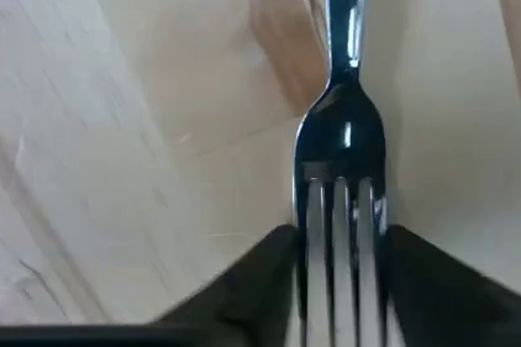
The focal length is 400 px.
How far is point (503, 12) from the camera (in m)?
0.07
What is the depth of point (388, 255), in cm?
9.6
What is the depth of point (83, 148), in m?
0.08
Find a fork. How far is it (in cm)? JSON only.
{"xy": [340, 141], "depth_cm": 8.1}
